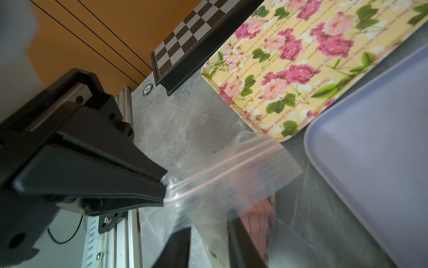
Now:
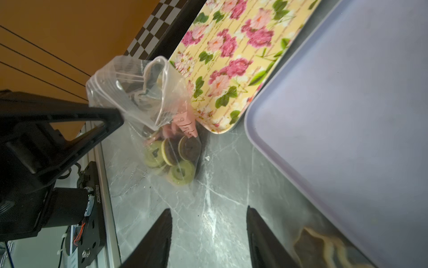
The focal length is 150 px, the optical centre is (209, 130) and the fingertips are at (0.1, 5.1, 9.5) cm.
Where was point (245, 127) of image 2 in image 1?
[305, 143]
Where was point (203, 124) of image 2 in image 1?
[251, 127]
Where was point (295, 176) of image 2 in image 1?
[363, 214]
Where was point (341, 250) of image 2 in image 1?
out of view
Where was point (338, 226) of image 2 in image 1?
out of view
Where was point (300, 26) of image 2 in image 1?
[394, 41]
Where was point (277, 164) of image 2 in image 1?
[343, 195]
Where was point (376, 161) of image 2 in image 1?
out of view
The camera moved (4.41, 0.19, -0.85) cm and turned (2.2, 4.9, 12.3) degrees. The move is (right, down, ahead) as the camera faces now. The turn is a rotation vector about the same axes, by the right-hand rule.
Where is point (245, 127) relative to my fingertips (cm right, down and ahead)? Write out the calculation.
In image 1: (305, 143)
Lens distortion: small
Corrected for the turn = (305, 143) rotated by (-2.2, -4.9, -12.3) degrees = (289, 130)
Disparity in x = 289 − 245 = 44 px
Pixels from centre = 289 − 209 = 80 px
Depth = (focal length × move right − pixels from centre × move ahead) ÷ disparity = (150 × 4.41 − 80 × (-0.85)) ÷ 44 = (661.5 − (-68)) ÷ 44 = 729.5 ÷ 44 = 16.6 cm
Right of the camera = (x − centre x) × depth ÷ focal length = (245 − 209) × 16.6 ÷ 150 = 4.0 cm
Down from the camera = (y − centre y) × depth ÷ focal length = (127 − 130) × 16.6 ÷ 150 = -0.3 cm
Offset = (right, down, depth) − fingertips = (4.0, -0.3, 16.6) − (0.1, 5.1, 9.5) = (3.9, -5.4, 7.1) cm
Between the fingers? no
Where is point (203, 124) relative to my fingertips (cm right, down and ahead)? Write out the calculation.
In image 1: (251, 127)
Lens distortion: small
Corrected for the turn = (251, 127) rotated by (-2.2, -4.9, -12.3) degrees = (237, 125)
Disparity in x = 237 − 203 = 34 px
Pixels from centre = 237 − 209 = 28 px
Depth = (focal length × move right − pixels from centre × move ahead) ÷ disparity = (150 × 4.41 − 28 × (-0.85)) ÷ 34 = (661.5 − (-23.8)) ÷ 34 = 685.3 ÷ 34 = 20.2 cm
Right of the camera = (x − centre x) × depth ÷ focal length = (203 − 209) × 20.2 ÷ 150 = -0.8 cm
Down from the camera = (y − centre y) × depth ÷ focal length = (124 − 130) × 20.2 ÷ 150 = -0.8 cm
Offset = (right, down, depth) − fingertips = (-0.8, -0.8, 20.2) − (0.1, 5.1, 9.5) = (-0.9, -5.9, 10.7) cm
Between the fingers? no
